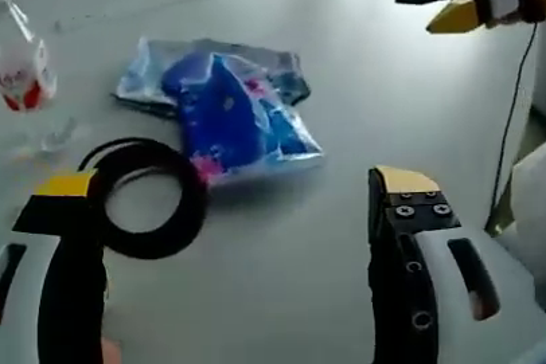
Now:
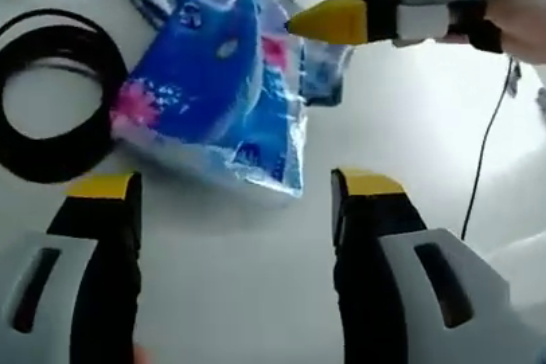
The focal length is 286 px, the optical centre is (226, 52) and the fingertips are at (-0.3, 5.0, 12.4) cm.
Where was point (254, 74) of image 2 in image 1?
[255, 107]
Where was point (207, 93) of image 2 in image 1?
[238, 133]
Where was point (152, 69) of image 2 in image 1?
[196, 142]
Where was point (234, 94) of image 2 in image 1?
[254, 123]
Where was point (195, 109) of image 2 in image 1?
[239, 146]
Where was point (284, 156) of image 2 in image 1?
[300, 141]
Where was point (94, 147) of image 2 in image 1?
[197, 207]
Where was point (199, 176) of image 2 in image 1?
[266, 176]
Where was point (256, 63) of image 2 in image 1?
[252, 100]
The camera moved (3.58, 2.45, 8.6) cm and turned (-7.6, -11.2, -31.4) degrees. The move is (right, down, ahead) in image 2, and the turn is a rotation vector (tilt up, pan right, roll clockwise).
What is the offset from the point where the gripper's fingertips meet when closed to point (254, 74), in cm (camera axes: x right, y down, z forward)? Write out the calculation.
Match in image 1: (255, 107)
Lens distortion: small
Without the rotation = (255, 107) rotated by (7.6, 11.2, 31.4) degrees = (286, 93)
Parallax in x = 286 − 254 = 32 px
Pixels from centre = 286 − 226 = 60 px
Depth = (focal length × move right − pixels from centre × move ahead) ÷ parallax = (286 × 3.58 − 60 × 8.6) ÷ 32 = (1023.88 − 516) ÷ 32 = 507.88 ÷ 32 = 15.9 cm
Right of the camera = (x − centre x) × depth ÷ focal length = (254 − 226) × 15.9 ÷ 286 = 1.6 cm
Down from the camera = (y − centre y) × depth ÷ focal length = (74 − 52) × 15.9 ÷ 286 = 1.2 cm
Offset = (right, down, depth) − fingertips = (1.6, 1.2, 15.9) − (-0.3, 5.0, 12.4) = (1.9, -3.8, 3.5) cm
Is that point where the fingertips would close? no
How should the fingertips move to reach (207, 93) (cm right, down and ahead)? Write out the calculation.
Match in image 1: (238, 133)
Lens distortion: small
Without the rotation = (238, 133) rotated by (7.6, 11.2, 31.4) degrees = (257, 105)
Parallax in x = 257 − 207 = 50 px
Pixels from centre = 257 − 226 = 31 px
Depth = (focal length × move right − pixels from centre × move ahead) ÷ parallax = (286 × 3.58 − 31 × 8.6) ÷ 50 = (1023.88 − 266.6) ÷ 50 = 757.28 ÷ 50 = 15.1 cm
Right of the camera = (x − centre x) × depth ÷ focal length = (207 − 226) × 15.1 ÷ 286 = -1.0 cm
Down from the camera = (y − centre y) × depth ÷ focal length = (93 − 52) × 15.1 ÷ 286 = 2.2 cm
Offset = (right, down, depth) − fingertips = (-1.0, 2.2, 15.1) − (-0.3, 5.0, 12.4) = (-0.7, -2.8, 2.7) cm
Is that point where the fingertips would close? no
